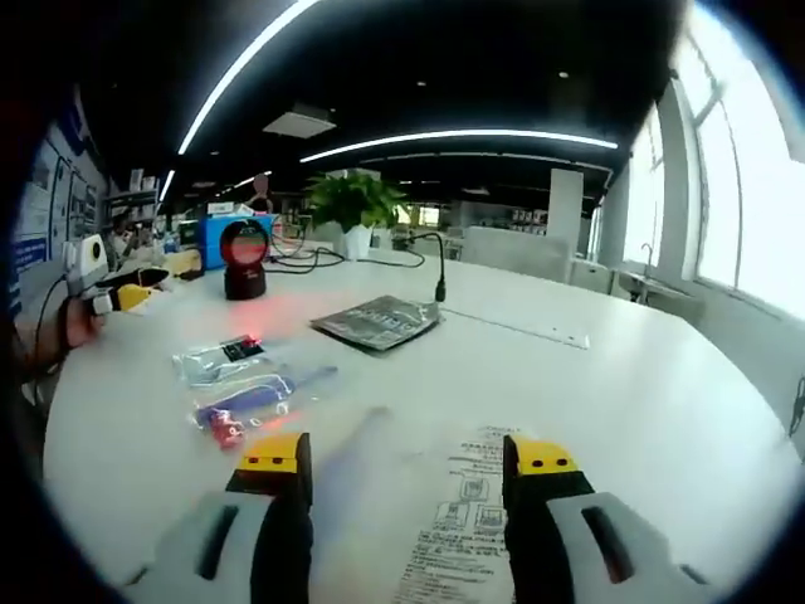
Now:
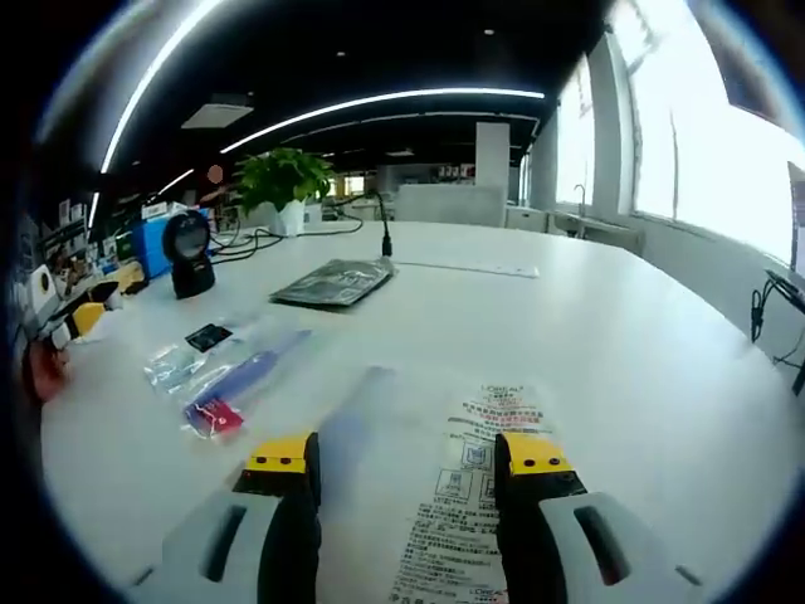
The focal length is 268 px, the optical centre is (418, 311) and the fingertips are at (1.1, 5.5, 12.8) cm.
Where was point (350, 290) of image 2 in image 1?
[390, 333]
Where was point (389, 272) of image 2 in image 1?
[435, 320]
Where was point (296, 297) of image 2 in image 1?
[335, 329]
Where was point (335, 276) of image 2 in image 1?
[380, 315]
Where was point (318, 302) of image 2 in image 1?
[355, 340]
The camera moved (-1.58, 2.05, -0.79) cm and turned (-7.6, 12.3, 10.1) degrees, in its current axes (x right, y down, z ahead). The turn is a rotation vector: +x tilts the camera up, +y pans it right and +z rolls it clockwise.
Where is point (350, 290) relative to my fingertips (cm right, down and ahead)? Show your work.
Same point in image 1: (390, 333)
Lens distortion: too large to triangulate
Depth ≈ 29.3 cm
Right of the camera ≈ -7.6 cm
Down from the camera ≈ -2.4 cm
From the fingertips = (right, down, depth) - fingertips = (-7.6, -2.4, 29.3) - (1.1, 5.5, 12.8) = (-8.7, -7.9, 16.5) cm
Would closing now pinch that exact spot? no
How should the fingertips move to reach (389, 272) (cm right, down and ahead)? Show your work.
Same point in image 1: (435, 320)
Lens distortion: too large to triangulate
Depth ≈ 35.6 cm
Right of the camera = (x - centre x) · depth / focal length = (389 - 418) · 35.6 / 268 = -3.9 cm
Down from the camera = (y - centre y) · depth / focal length = (272 - 311) · 35.6 / 268 = -5.2 cm
From the fingertips = (right, down, depth) - fingertips = (-3.9, -5.2, 35.6) - (1.1, 5.5, 12.8) = (-5.0, -10.7, 22.8) cm
Would closing now pinch that exact spot? no
